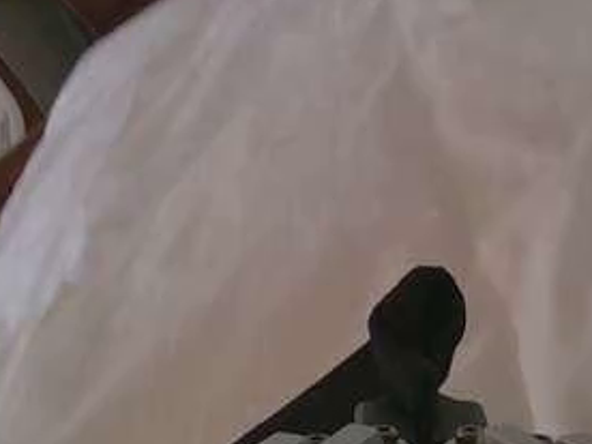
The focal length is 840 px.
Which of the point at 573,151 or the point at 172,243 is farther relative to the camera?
the point at 172,243

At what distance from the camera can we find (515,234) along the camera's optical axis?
41.3 centimetres

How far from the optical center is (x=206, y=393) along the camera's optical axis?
0.49 metres

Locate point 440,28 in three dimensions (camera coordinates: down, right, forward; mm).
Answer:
(-145, 109, 624)

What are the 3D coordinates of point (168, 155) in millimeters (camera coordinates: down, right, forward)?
(-65, -123, 846)

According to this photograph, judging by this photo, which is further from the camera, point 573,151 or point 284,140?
point 284,140

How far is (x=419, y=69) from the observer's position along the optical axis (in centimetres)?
60.6

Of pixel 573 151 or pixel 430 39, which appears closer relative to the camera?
pixel 573 151

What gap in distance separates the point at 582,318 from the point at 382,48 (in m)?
0.38

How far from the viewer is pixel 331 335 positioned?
0.46m

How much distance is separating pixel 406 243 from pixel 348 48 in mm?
297

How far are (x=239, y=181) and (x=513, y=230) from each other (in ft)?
1.00

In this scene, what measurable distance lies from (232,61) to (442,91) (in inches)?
16.34

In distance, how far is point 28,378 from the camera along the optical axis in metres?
0.65

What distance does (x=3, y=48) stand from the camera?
2922 millimetres

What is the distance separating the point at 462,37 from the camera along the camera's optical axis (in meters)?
0.59

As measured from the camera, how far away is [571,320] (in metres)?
0.34

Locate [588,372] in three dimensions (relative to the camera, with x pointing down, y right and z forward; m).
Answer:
(0.058, 0.113, 0.316)

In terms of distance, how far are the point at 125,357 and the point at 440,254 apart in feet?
0.81

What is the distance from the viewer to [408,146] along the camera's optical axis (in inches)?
21.36

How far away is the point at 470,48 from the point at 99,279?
1.181 ft
